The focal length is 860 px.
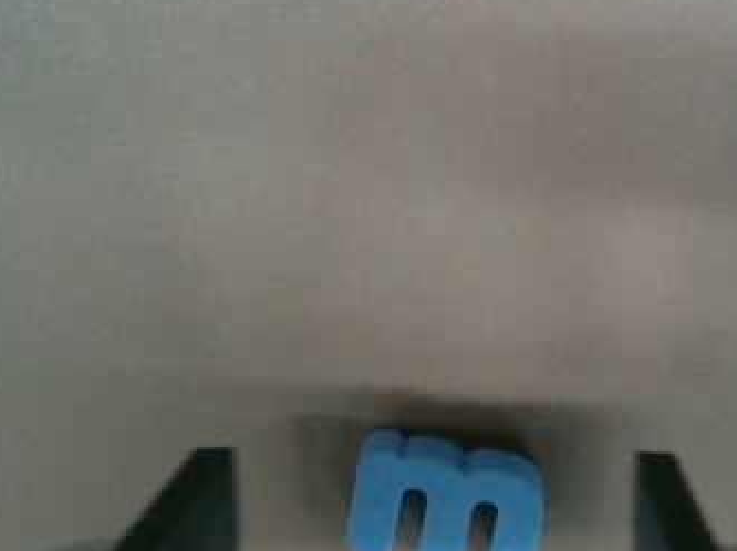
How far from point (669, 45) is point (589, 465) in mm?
81

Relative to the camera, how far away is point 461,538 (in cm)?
16.6

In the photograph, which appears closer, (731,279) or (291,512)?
(731,279)

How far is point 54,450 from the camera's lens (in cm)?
18.4

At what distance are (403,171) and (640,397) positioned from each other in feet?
0.203

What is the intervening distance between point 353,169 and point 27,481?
9.4 centimetres

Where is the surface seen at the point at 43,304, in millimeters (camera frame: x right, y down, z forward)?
(-61, 5, 174)

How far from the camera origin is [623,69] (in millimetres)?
142

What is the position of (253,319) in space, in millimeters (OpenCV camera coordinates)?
(-21, 8, 168)

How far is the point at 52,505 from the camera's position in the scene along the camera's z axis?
0.618ft

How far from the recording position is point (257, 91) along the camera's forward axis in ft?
0.506

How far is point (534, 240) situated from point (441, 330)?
0.025 metres

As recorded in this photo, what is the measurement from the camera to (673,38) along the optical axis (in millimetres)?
139

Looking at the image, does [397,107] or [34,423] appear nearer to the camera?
[397,107]

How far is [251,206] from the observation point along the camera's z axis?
0.161 metres

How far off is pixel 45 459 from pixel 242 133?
0.260 ft

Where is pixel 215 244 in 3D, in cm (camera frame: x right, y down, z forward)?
(-2.8, -0.6, 16.5)

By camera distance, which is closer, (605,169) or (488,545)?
(605,169)

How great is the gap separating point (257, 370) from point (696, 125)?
9.4 cm

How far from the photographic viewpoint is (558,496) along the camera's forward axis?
0.555ft

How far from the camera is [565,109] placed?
14.6 cm
